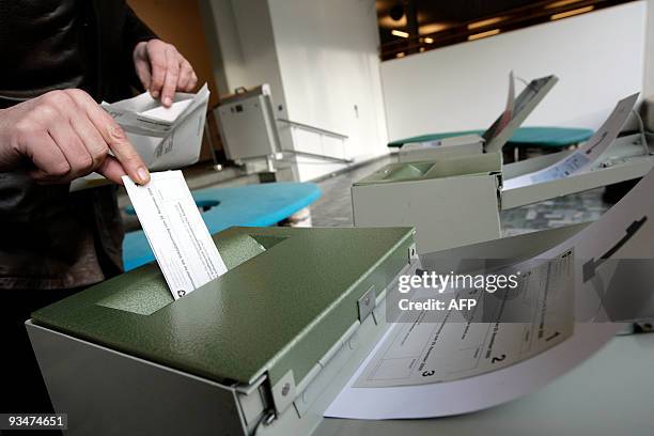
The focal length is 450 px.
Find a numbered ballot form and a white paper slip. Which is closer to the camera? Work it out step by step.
Numbered ballot form: at (479, 331), depth ~ 45.0 cm
White paper slip: at (175, 232), depth ~ 57.9 cm
Comparison: 45.0 < 57.9
Closer to the camera: numbered ballot form
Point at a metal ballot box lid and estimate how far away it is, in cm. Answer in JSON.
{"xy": [244, 305], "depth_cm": 43.2}
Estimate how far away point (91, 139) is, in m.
0.512
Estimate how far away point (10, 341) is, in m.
0.754
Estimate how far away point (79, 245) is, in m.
0.799
